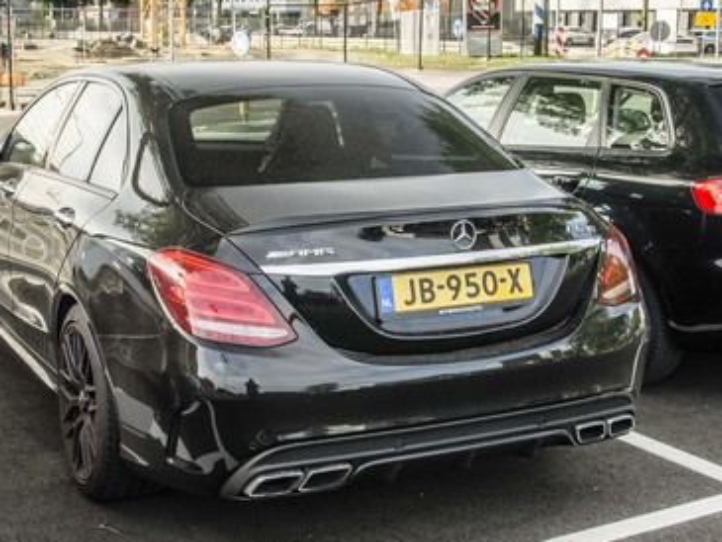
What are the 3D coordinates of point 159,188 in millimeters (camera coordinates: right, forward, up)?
(-647, 3732, 263)

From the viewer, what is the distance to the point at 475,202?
3643mm

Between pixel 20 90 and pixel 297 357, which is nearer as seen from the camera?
pixel 297 357

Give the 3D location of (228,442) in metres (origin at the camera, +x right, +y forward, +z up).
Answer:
(-0.37, 3.29, -0.48)

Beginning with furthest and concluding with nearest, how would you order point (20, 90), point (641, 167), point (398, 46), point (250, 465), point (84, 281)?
point (398, 46)
point (20, 90)
point (641, 167)
point (84, 281)
point (250, 465)

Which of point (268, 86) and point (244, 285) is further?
point (268, 86)

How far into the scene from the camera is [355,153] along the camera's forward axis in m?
4.02

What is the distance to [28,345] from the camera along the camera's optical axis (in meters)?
4.59

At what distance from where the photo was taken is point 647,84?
554 centimetres

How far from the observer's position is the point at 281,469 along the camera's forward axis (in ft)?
10.9

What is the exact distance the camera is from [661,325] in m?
5.26

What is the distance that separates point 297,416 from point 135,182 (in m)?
1.07

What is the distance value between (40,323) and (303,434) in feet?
5.02

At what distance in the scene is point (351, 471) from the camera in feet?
11.0

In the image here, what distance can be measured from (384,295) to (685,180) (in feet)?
7.33

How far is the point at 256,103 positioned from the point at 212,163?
0.47 m

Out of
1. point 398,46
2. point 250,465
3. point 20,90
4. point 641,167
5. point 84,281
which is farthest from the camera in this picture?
point 398,46

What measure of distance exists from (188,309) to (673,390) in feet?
9.60

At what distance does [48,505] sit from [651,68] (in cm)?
354

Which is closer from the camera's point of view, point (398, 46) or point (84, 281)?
point (84, 281)

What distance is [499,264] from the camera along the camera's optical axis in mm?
3561

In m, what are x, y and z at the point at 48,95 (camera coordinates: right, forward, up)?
(-1.39, 5.17, 0.78)

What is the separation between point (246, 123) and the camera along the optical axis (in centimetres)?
423
